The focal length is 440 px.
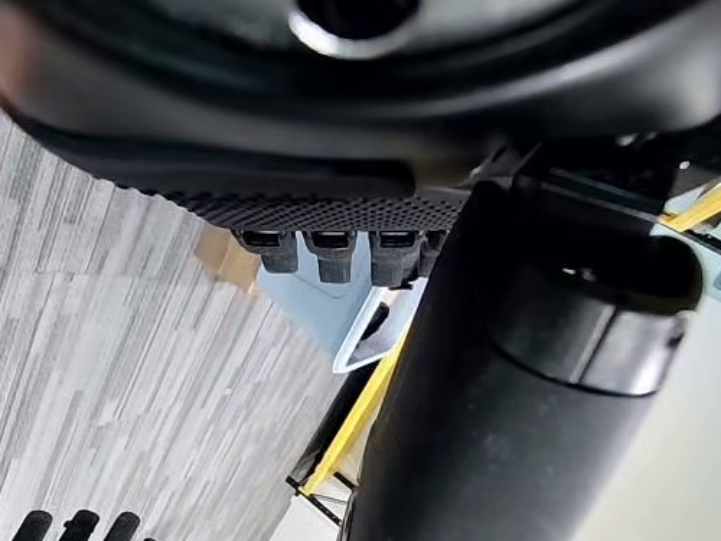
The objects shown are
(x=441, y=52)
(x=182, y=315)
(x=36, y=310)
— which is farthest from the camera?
(x=182, y=315)

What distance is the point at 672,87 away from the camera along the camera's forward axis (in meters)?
0.05

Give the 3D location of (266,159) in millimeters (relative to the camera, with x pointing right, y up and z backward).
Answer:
(-13, 15, -63)

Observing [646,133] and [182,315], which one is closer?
[646,133]

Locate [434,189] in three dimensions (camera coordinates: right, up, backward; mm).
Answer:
(13, 14, -78)

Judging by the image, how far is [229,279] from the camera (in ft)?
3.41

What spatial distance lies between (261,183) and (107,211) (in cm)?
87.1

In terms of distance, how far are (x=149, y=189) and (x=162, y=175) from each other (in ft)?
0.04

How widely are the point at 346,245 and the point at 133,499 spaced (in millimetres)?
1586

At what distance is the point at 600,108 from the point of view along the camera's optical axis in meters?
0.05

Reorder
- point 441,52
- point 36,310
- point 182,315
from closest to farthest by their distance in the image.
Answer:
point 441,52 < point 36,310 < point 182,315

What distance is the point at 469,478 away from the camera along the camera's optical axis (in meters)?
0.06

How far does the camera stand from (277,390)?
185.8 cm

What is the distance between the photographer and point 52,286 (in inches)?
31.66

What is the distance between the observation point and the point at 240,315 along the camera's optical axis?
1.34 m

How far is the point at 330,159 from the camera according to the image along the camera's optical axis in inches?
2.44

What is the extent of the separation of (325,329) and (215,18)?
2.868 ft

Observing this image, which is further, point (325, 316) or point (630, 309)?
point (325, 316)

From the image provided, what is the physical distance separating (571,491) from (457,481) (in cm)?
1.7

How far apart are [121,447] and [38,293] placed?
61.5 centimetres

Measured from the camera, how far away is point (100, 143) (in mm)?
63

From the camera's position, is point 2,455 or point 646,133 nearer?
point 646,133

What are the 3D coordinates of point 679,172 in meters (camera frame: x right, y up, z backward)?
(0.041, 0.012, -0.056)
